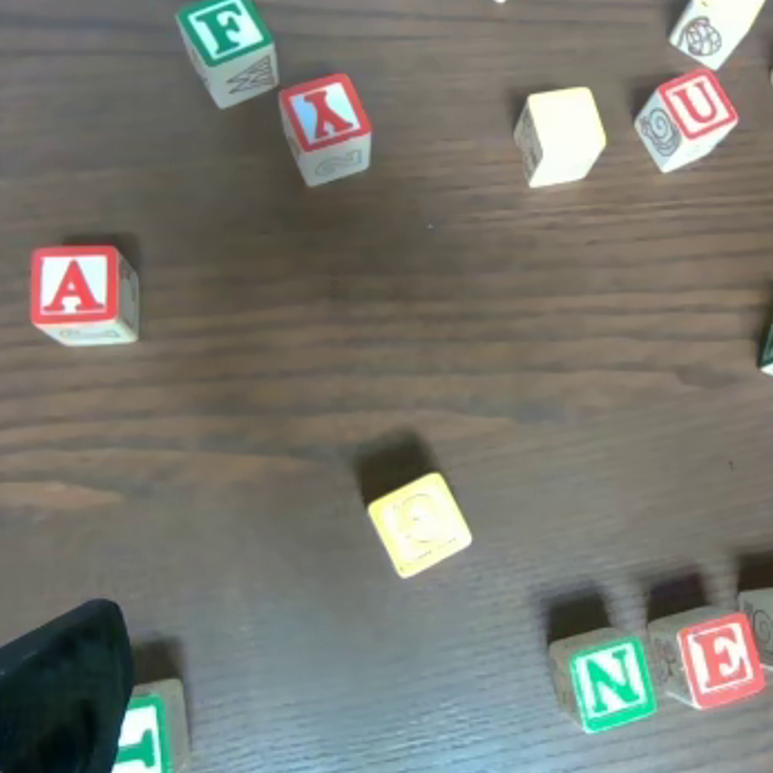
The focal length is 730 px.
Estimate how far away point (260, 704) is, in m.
0.28
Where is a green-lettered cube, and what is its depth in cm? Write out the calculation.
Pixel: (228, 39)
Endpoints: (193, 63), (269, 32)
Apparent size = √((269 − 193)² + (63 − 32)²) = 82 px
True size ≈ 3.4 cm
Distance = focal length × true size / apparent size = 730 × 3.4 / 82 = 30.3 cm
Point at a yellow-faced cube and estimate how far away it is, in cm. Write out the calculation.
Pixel: (421, 528)
Endpoints: (401, 487), (438, 561)
Apparent size = √((438 − 401)² + (561 − 487)²) = 83 px
True size ≈ 3.0 cm
Distance = focal length × true size / apparent size = 730 × 3.0 / 83 = 26.4 cm
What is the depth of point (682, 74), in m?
0.37
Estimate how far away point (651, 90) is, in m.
0.36
